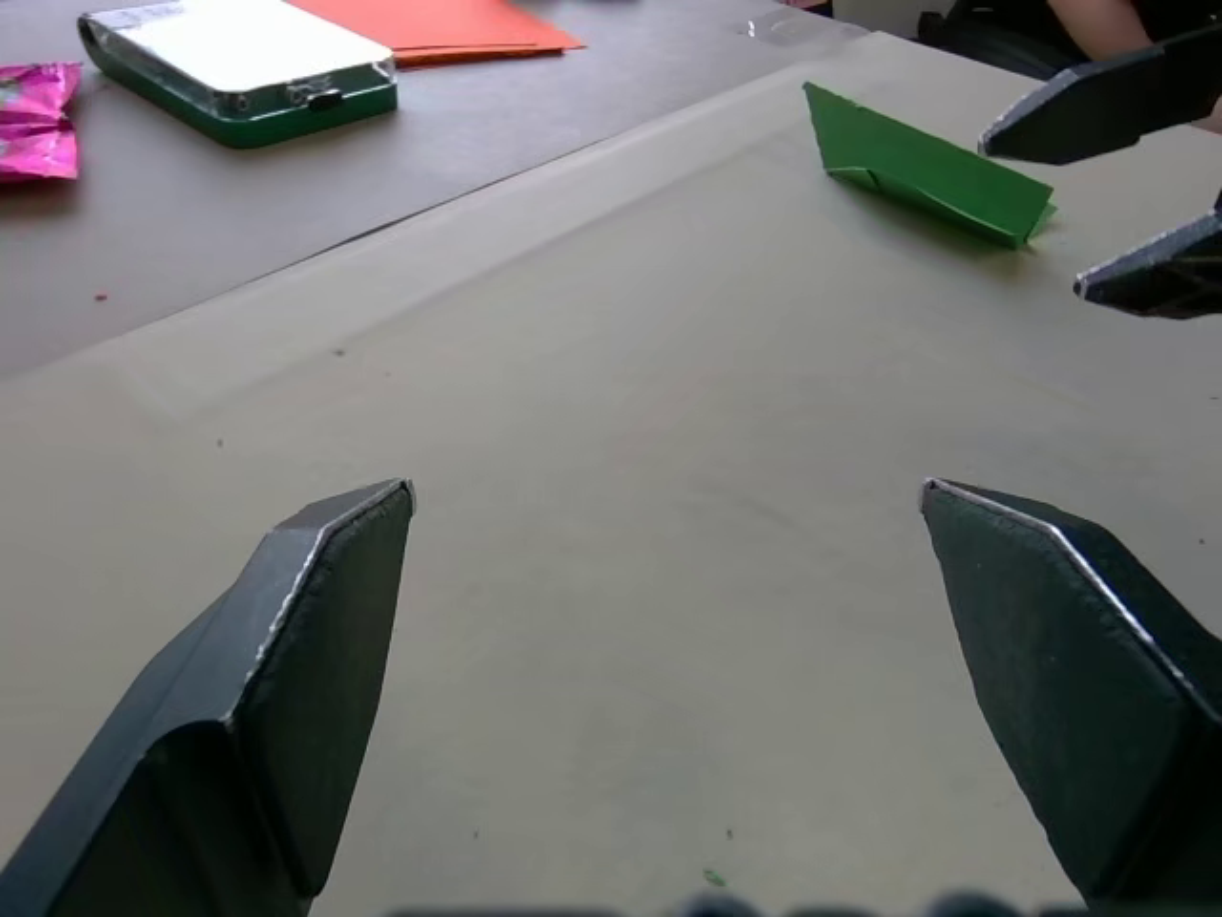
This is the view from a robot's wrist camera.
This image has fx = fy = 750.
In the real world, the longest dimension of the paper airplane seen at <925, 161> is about 123 millimetres.
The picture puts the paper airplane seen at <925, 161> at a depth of 357 millimetres.
